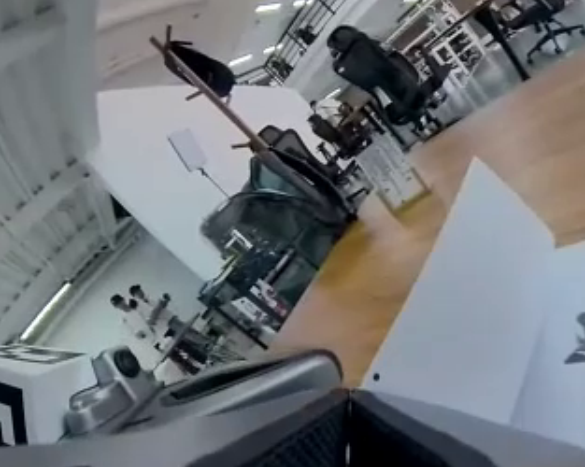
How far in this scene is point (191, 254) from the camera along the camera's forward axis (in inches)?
118.59

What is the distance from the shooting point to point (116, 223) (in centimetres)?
459.3

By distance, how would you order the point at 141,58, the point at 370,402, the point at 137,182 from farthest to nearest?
1. the point at 141,58
2. the point at 137,182
3. the point at 370,402

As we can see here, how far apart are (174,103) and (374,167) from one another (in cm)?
407.1

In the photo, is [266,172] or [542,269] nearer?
[542,269]

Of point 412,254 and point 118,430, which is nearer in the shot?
point 118,430

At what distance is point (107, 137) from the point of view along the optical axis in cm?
296.5

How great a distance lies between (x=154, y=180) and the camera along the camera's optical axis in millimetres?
3102

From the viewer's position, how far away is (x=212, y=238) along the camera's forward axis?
321.1 cm

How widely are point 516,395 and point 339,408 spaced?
0.434ft

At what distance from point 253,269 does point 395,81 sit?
5.056ft

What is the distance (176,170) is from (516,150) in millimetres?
3485

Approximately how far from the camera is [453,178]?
0.465 metres

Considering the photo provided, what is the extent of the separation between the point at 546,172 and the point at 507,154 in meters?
0.122

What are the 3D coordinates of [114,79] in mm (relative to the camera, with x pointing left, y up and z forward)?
(3128, 2642, 4369)

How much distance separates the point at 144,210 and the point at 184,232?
1.546ft

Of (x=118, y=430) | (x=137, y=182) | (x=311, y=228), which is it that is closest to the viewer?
(x=118, y=430)

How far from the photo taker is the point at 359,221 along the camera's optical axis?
0.712m

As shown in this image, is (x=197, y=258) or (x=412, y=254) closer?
(x=412, y=254)

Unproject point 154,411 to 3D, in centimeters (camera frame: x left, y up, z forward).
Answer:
(7.4, -8.8, 12.5)

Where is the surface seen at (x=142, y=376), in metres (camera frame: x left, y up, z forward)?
(0.092, -0.083, 0.152)

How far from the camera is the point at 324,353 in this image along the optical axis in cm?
13.1

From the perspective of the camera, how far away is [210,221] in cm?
318.6
